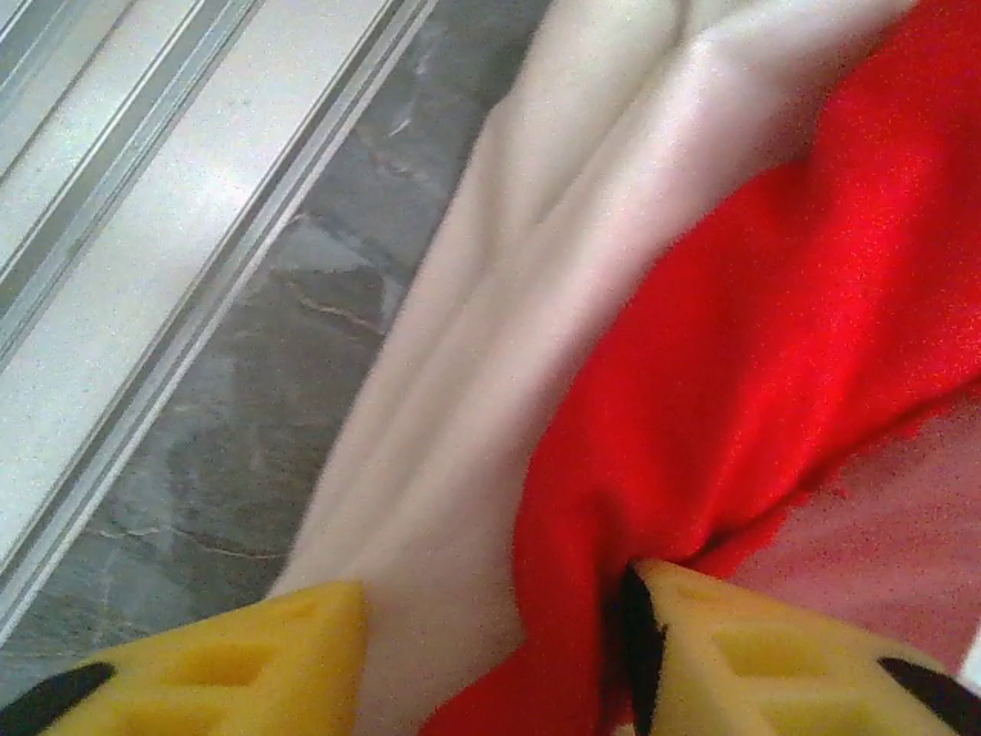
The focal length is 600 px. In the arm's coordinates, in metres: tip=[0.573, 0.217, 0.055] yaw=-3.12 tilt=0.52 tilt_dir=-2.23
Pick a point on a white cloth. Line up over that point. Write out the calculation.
White cloth: at (426, 491)
Spot straight below the gripper: (490, 592)
Gap right in the picture ≈ -0.010 m
Gap up in the picture ≈ 0.016 m
Picture right, in the arm's axes = (cos(yaw), sin(yaw)) = (cos(-3.12), sin(-3.12)) = (-1.000, -0.022)
Picture up, in the arm's axes = (-sin(yaw), cos(yaw)) = (0.022, -1.000)
Move = gap right × picture right + gap up × picture up = -0.010 × (-1.000, -0.022) + 0.016 × (0.022, -1.000) = (0.010, -0.016) m
Goal = tip + move = (0.573, 0.217) + (0.010, -0.016) = (0.583, 0.201) m
Length of the move = √(0.010² + (-0.016)²) = 0.019 m
Lined up already (within 0.02 m)? 0.019 < 0.02, so yes
